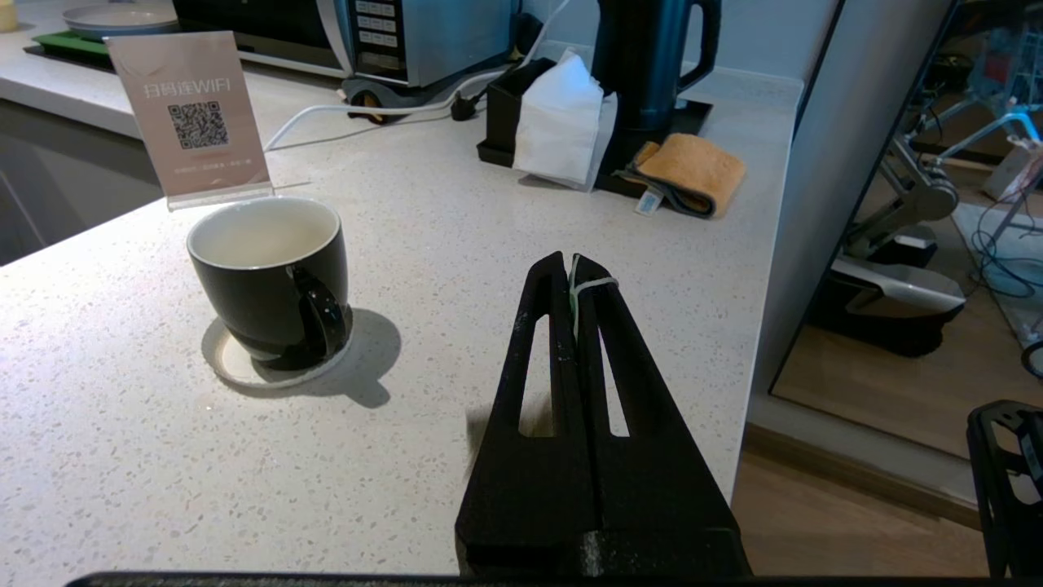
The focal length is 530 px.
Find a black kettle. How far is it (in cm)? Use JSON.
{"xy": [642, 29], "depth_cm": 67.7}
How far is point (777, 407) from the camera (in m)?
1.281
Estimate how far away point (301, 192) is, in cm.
57.1
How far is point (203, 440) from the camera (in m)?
0.318
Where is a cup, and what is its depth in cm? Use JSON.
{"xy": [266, 245], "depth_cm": 36.8}
